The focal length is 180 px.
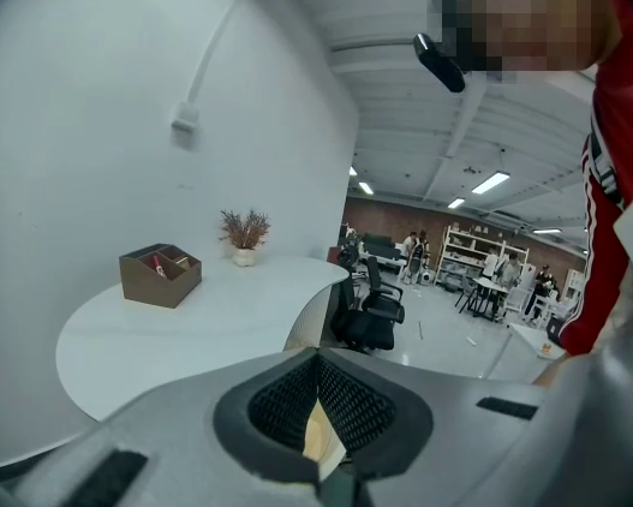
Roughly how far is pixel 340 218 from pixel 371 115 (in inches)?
63.29

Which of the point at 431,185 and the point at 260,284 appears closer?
the point at 260,284

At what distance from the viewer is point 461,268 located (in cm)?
492.0

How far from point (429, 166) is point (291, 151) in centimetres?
350.6

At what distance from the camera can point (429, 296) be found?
415.0 centimetres

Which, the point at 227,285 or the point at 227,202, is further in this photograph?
the point at 227,202

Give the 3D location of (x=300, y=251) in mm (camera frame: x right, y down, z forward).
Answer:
(-141, -17, 1625)

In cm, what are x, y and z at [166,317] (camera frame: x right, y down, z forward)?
(-36.0, 15.2, 34.3)

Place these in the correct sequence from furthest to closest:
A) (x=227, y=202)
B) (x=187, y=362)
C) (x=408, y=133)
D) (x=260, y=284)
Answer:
(x=408, y=133) > (x=227, y=202) > (x=260, y=284) > (x=187, y=362)

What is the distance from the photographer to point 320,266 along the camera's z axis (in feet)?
3.60

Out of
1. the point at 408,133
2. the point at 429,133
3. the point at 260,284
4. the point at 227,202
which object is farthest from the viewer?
the point at 408,133

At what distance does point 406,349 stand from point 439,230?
4459 mm

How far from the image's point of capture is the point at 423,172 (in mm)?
3692

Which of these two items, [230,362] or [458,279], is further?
[458,279]

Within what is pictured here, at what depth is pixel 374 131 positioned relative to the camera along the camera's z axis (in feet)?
8.64

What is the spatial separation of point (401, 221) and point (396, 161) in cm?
205.4

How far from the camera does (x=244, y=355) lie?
1.009ft

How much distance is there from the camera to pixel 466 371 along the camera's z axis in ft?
5.20

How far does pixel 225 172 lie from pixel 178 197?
0.850ft

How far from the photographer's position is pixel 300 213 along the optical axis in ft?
4.80

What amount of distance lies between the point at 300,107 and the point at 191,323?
1.44 m

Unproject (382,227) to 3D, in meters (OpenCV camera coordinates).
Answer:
(1.974, -0.780, 5.205)

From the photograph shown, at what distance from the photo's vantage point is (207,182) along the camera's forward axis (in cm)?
70.2
